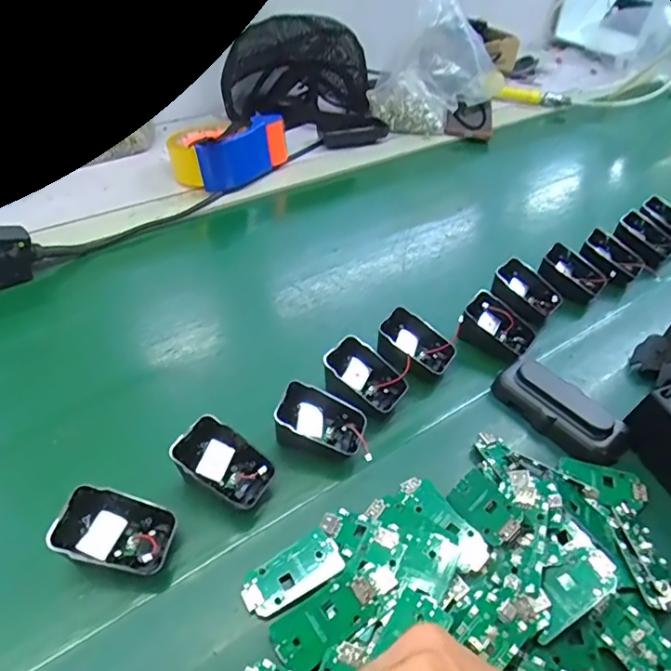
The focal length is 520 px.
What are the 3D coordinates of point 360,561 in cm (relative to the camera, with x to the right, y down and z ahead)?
(1.6, 14.4, 33.1)

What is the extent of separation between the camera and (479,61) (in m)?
0.773

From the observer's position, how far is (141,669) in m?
0.293

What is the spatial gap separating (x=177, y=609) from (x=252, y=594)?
45 mm

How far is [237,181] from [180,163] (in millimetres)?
76

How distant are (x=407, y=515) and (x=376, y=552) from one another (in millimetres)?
36

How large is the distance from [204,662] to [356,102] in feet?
2.799

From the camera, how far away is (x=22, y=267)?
0.534 m

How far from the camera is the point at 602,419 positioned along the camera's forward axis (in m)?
0.415

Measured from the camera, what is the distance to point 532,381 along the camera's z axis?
434 mm

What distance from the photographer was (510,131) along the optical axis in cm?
112.5

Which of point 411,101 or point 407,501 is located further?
point 411,101

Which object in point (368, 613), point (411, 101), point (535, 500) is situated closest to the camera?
point (368, 613)

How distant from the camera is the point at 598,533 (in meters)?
0.351

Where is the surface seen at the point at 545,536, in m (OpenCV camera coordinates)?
(0.132, 0.127, 0.327)

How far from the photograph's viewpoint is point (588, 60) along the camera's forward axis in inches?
47.62

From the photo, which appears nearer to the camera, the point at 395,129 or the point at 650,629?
the point at 650,629

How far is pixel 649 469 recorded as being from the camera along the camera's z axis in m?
0.414

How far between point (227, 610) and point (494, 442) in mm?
228

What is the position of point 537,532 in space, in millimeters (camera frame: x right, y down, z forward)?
(128, 125, 330)

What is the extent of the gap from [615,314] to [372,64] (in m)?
0.622

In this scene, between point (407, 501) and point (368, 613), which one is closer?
point (368, 613)

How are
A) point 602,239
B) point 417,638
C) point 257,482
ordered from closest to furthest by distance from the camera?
point 417,638 → point 257,482 → point 602,239
